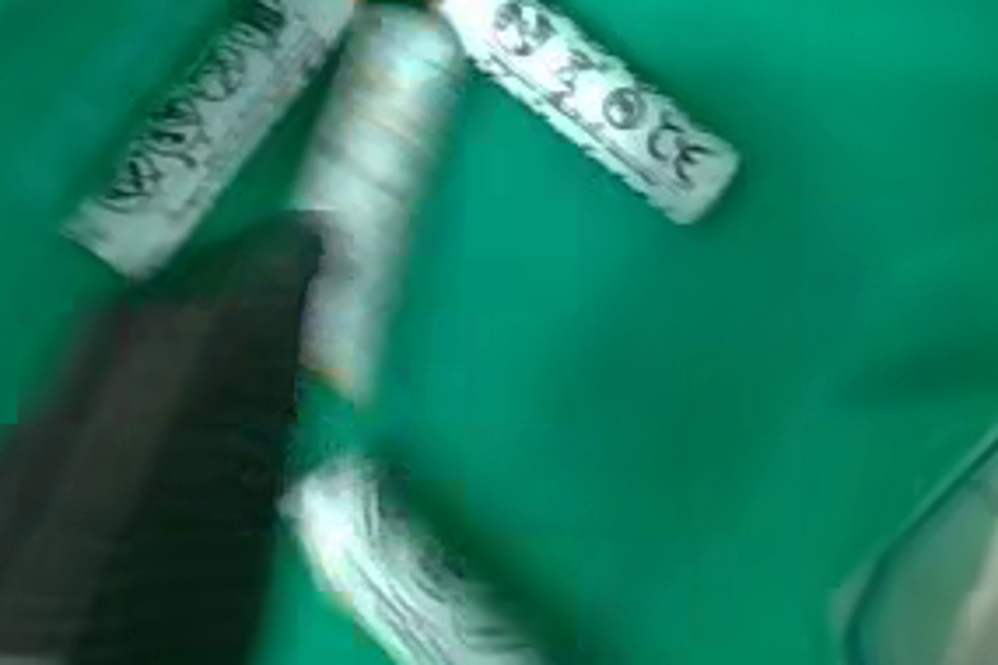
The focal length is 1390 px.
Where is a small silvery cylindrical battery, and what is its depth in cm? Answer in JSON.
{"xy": [534, 54], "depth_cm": 19.2}
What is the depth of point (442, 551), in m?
0.178
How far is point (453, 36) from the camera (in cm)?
19.1
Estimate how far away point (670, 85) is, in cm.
19.6
